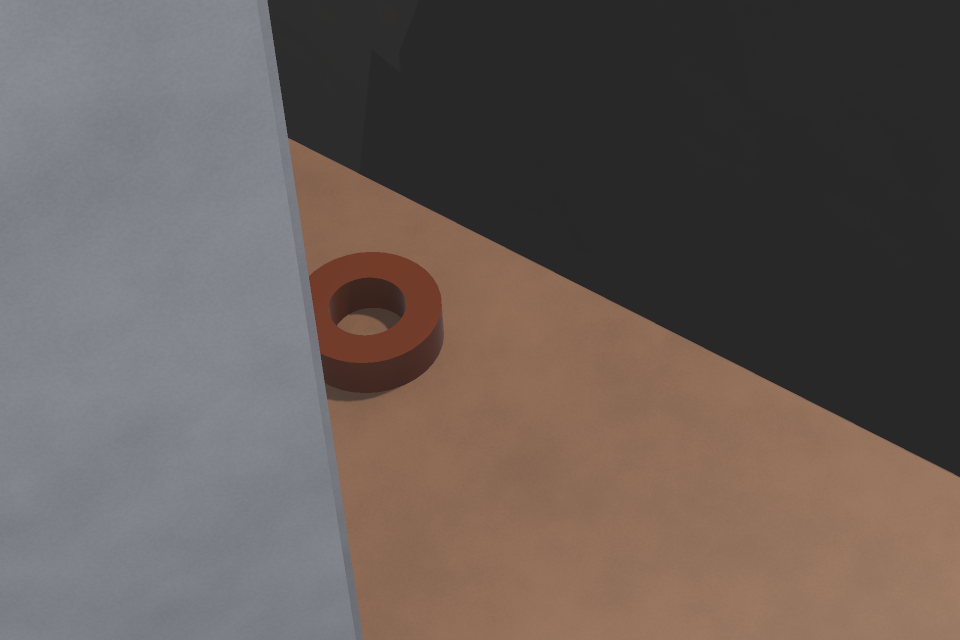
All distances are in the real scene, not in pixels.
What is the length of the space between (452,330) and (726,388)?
11.7cm

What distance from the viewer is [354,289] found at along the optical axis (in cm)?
83.1

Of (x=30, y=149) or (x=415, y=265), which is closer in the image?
(x=30, y=149)

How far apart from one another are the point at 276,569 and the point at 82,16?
0.191 meters

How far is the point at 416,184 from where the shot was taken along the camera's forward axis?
1493 mm

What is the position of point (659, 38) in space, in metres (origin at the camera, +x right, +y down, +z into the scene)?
(0.111, -0.174, 1.225)

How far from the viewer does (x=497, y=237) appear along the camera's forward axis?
1.472m

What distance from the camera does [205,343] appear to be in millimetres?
444

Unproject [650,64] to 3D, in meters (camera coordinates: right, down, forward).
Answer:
(0.107, -0.161, 1.246)

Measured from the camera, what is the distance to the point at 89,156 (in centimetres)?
39.3

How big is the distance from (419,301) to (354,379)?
4.3cm

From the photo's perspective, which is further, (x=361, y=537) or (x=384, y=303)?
(x=384, y=303)

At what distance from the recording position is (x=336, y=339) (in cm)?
80.5

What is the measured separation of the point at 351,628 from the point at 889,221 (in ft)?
2.395

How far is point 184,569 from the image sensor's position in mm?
500

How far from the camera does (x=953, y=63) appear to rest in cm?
109.2

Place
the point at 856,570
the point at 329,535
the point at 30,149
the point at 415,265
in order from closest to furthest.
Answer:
the point at 30,149, the point at 329,535, the point at 856,570, the point at 415,265

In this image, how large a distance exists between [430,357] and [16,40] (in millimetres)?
458

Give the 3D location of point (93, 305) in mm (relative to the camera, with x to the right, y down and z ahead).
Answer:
(-82, -3, 422)

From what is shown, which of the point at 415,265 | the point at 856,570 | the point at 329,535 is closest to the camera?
the point at 329,535

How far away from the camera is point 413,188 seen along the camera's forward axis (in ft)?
4.919

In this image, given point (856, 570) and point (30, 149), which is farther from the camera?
point (856, 570)

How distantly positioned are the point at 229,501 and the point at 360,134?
1027mm
